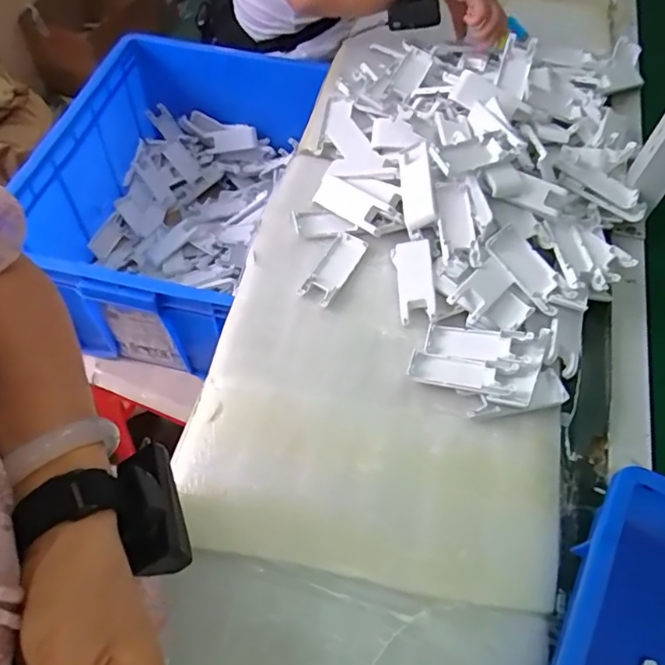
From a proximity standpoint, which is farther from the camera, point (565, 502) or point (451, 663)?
point (565, 502)

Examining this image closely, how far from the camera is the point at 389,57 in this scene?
831 mm

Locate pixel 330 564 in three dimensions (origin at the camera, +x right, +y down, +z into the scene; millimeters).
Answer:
(-2, 202, 465)

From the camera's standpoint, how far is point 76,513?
0.254 metres

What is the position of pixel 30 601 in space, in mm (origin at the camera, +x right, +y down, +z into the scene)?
(-128, 114, 220)

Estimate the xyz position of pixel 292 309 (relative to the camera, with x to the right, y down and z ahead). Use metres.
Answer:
(-0.046, -0.023, 0.608)

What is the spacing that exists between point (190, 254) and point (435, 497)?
0.618 metres

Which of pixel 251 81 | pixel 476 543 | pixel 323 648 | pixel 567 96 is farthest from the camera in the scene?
pixel 251 81

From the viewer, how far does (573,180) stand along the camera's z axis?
0.666 metres

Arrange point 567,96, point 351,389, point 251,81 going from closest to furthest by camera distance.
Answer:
point 351,389
point 567,96
point 251,81

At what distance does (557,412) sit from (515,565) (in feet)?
0.526

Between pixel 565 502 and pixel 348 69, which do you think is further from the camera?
pixel 348 69

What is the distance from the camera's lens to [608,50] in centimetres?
86.7

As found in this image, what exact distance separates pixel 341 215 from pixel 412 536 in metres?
0.375

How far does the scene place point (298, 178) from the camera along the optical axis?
0.708 m

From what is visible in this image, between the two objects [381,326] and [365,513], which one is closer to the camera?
[365,513]

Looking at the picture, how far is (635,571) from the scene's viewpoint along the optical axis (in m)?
0.487

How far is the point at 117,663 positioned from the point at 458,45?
2.849 ft

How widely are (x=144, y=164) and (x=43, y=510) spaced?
89.4cm

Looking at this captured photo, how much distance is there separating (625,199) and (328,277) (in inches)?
14.31

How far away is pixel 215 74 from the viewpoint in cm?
100.4

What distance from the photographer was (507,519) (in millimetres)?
484

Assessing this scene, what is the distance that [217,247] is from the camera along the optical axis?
2.977ft
